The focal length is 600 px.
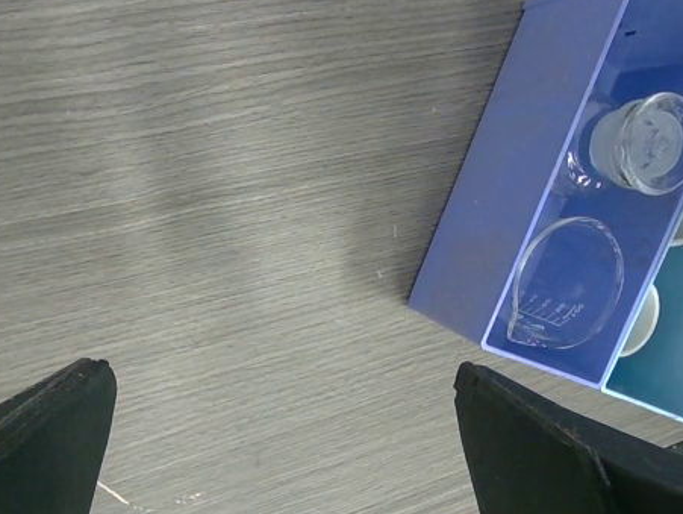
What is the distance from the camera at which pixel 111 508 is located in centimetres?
27.0

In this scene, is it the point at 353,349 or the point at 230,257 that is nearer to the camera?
the point at 230,257

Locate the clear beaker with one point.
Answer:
(568, 282)

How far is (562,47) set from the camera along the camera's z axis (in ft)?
0.886

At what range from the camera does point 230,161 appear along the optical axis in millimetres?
266

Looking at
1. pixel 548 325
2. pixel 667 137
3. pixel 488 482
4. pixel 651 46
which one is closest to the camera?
pixel 488 482

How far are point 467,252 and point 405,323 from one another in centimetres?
6.1

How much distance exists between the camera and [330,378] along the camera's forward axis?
0.306 m

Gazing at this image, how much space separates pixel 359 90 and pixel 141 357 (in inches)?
6.29

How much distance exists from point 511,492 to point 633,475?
1.57 inches

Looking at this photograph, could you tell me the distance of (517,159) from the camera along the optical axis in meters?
0.269

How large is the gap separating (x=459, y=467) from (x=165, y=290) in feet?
0.678

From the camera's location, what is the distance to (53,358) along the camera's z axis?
24.8 centimetres

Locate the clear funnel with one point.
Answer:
[644,138]

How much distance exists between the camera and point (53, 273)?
9.57 inches

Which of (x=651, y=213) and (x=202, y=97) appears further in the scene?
(x=651, y=213)

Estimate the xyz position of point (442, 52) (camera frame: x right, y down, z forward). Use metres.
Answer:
(0.049, -0.099, 0.299)

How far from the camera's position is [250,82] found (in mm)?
264

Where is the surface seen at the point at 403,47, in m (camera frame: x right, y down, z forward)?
(0.029, -0.098, 0.291)
